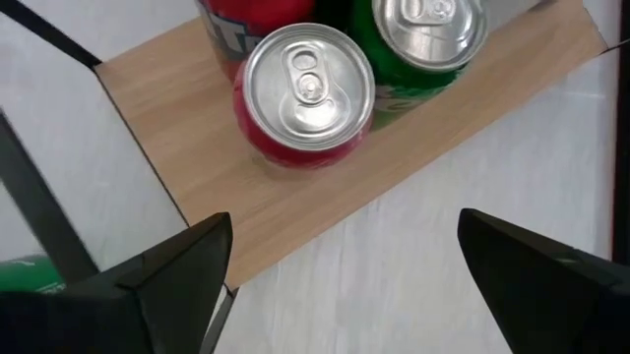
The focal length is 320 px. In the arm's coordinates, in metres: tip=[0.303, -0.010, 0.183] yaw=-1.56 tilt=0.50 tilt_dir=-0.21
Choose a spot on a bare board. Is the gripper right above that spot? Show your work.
Bare board: pixel (325, 211)
Where the gripper would land: (305, 224)
Gap right in the image ≈ 0.016 m
Gap up in the image ≈ 0.010 m
Image right, in the arm's axes = (cos(yaw), sin(yaw)) = (cos(-1.56), sin(-1.56)) = (0.011, -1.000)
Image up, in the arm's axes = (-sin(yaw), cos(yaw)) = (1.000, 0.011)
Move = gap right × image right + gap up × image up = 0.016 × (0.011, -1.000) + 0.010 × (1.000, 0.011) = (0.010, -0.016) m
New position = tip + move = (0.303, -0.010) + (0.010, -0.016) = (0.313, -0.026) m
Distance to move = √(0.010² + (-0.016)²) = 0.019 m
Lined up (within 0.02 m)? 0.019 < 0.02, so yes
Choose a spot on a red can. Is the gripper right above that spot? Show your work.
Red can: pixel (307, 88)
Where the gripper would land: (305, 224)
Gap right in the image ≈ -0.011 m
Gap up in the image ≈ 0.058 m
Image right, in the arm's axes = (cos(yaw), sin(yaw)) = (cos(-1.56), sin(-1.56)) = (0.011, -1.000)
Image up, in the arm's axes = (-sin(yaw), cos(yaw)) = (1.000, 0.011)
Move = gap right × image right + gap up × image up = -0.011 × (0.011, -1.000) + 0.058 × (1.000, 0.011) = (0.058, 0.012) m
New position = tip + move = (0.303, -0.010) + (0.058, 0.012) = (0.361, 0.002) m
Distance to move = √(0.058² + 0.012²) = 0.059 m
Lined up (within 0.02 m)? 0.059 ≥ 0.02, so no
